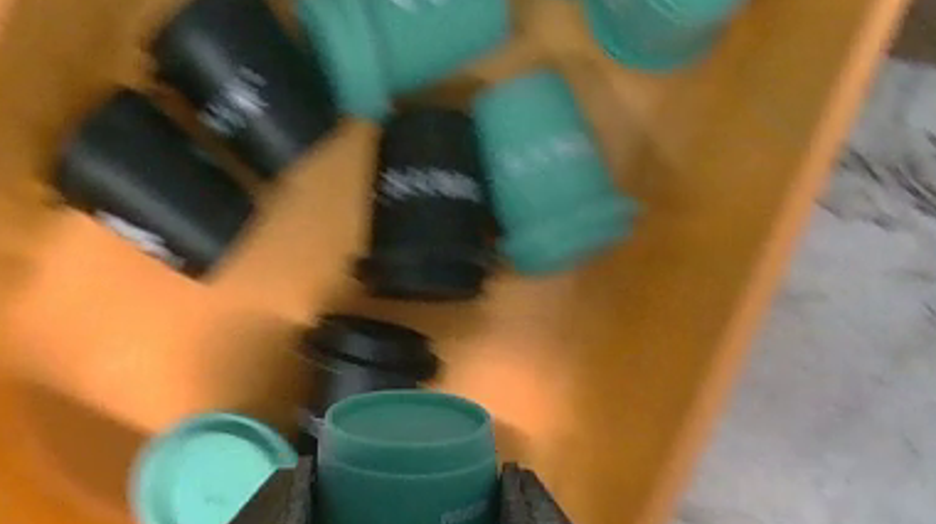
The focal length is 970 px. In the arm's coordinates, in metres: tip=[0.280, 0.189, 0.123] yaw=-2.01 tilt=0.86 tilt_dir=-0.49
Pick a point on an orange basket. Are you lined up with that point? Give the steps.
Orange basket: at (18, 348)
Going straight down, the gripper lands at: (384, 496)
Gap right in the picture ≈ -0.089 m
Gap up in the picture ≈ 0.025 m
Picture right, in the arm's axes = (cos(yaw), sin(yaw)) = (cos(-2.01), sin(-2.01)) = (-0.425, -0.905)
Picture up, in the arm's axes = (-sin(yaw), cos(yaw)) = (0.905, -0.425)
Move = gap right × picture right + gap up × picture up = -0.089 × (-0.425, -0.905) + 0.025 × (0.905, -0.425) = (0.060, 0.070) m
Goal = tip + move = (0.280, 0.189) + (0.060, 0.070) = (0.340, 0.259) m
Distance to move = √(0.060² + 0.070²) = 0.092 m
Lined up (within 0.02 m)? 0.092 ≥ 0.02, so no
